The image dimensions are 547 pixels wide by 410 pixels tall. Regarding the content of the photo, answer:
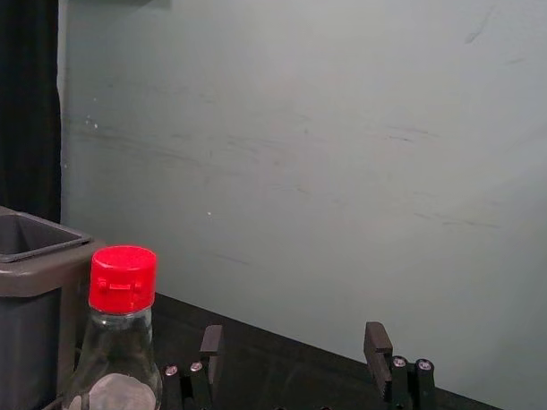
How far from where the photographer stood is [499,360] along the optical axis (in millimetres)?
634

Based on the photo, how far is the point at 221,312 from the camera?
79.2 cm

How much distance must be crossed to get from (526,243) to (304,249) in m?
0.383

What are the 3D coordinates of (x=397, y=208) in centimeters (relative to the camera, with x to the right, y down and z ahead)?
(22.6, 0.6, 64.6)

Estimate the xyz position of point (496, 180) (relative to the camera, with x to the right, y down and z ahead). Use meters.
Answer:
(0.374, -0.041, 0.591)

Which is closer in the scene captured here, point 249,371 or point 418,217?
point 249,371

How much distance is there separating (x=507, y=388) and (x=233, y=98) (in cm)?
74.6

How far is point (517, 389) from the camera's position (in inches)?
24.91

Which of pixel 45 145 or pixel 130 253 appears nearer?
pixel 130 253

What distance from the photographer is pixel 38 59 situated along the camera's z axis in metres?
0.761

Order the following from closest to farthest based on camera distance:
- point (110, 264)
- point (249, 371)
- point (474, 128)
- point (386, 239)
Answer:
point (110, 264)
point (249, 371)
point (474, 128)
point (386, 239)

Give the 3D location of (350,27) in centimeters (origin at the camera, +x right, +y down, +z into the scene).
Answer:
(13.5, -31.3, 61.8)

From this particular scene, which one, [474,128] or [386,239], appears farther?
[386,239]

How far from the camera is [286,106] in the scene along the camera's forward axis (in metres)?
0.676

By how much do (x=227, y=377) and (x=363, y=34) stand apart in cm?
57.6

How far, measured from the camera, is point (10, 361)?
16.9 cm

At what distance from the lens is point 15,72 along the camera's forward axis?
0.745 m

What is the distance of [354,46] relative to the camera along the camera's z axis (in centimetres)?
62.1

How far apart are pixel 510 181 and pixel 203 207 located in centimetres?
57.6

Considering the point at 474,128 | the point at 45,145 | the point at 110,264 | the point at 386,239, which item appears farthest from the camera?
the point at 45,145

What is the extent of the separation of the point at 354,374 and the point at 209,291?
46.6 centimetres

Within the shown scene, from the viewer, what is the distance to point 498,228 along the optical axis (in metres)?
0.601

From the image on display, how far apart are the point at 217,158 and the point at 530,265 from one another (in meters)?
0.605
